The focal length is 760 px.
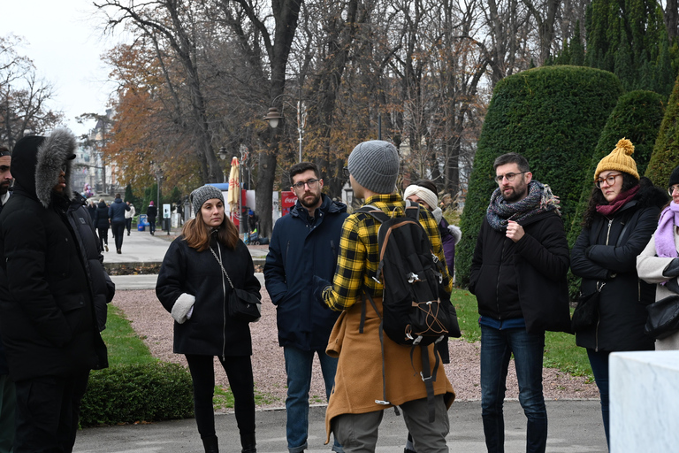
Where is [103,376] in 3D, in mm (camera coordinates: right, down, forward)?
(-1894, 1205, 6137)

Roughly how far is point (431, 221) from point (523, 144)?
29.6 ft

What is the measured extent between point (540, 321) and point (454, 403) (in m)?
2.74

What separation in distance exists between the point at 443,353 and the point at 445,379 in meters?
0.93

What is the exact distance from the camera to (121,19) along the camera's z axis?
2986cm

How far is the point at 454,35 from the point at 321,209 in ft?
89.7

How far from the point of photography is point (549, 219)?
181 inches

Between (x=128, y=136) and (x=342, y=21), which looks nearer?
(x=342, y=21)

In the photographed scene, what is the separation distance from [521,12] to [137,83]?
21.5 m

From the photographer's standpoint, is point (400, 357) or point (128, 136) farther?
point (128, 136)

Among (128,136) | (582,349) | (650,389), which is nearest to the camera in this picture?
(650,389)

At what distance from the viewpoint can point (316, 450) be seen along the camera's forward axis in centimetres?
541

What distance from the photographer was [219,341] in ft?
16.1

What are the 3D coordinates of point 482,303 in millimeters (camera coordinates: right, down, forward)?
(877, 475, 4688)

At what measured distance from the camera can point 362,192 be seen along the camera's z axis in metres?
3.81

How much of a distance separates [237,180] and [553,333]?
58.3ft

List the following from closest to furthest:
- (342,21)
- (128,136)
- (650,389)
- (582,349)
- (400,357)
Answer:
(650,389), (400,357), (582,349), (342,21), (128,136)

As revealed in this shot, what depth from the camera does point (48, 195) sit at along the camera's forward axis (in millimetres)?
3957

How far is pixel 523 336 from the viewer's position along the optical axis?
4531mm

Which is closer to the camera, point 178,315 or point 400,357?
point 400,357

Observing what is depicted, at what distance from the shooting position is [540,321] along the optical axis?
441 cm

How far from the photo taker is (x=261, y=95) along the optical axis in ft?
101

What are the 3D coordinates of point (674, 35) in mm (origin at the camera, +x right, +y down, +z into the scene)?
(7515, -4279, 17141)
